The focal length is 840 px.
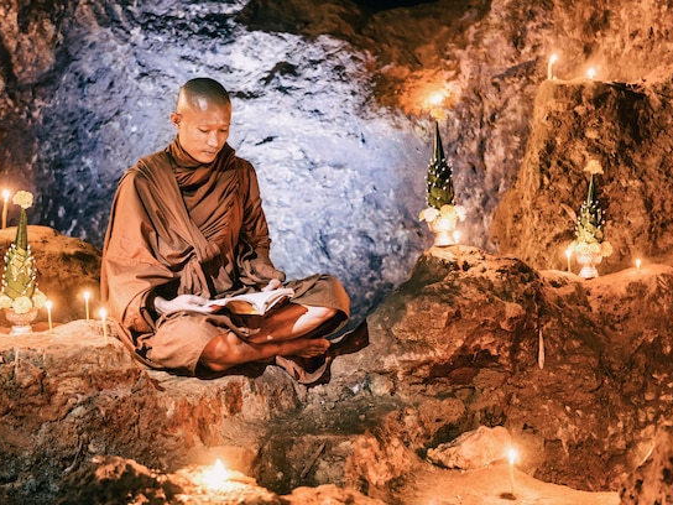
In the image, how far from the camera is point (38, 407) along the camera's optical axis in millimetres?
4570

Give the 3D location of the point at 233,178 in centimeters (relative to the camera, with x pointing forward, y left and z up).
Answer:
(570, 70, 50)

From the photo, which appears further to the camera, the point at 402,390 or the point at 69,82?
the point at 69,82

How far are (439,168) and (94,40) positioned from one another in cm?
371

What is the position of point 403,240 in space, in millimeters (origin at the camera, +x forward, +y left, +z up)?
(7941, -640, 112)

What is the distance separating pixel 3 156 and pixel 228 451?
14.1 ft

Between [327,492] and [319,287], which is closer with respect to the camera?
[327,492]

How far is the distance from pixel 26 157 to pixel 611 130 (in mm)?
5231

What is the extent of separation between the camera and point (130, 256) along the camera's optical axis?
516 centimetres

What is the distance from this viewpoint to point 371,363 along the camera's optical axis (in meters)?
5.63

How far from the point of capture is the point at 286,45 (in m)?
8.05

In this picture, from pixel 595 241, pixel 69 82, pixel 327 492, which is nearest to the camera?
pixel 327 492

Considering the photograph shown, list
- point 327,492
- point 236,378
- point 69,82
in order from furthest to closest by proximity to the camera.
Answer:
point 69,82
point 236,378
point 327,492

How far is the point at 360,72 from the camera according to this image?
26.2 ft

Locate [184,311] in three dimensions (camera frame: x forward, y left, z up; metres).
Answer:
(5.00, 0.91, -0.35)

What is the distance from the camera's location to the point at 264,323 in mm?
5238

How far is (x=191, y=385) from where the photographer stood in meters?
5.04

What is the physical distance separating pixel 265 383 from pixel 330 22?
13.7ft

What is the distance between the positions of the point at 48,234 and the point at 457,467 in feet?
13.2

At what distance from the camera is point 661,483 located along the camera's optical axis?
338cm

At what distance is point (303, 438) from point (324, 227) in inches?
137

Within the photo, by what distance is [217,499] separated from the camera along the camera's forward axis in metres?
3.59
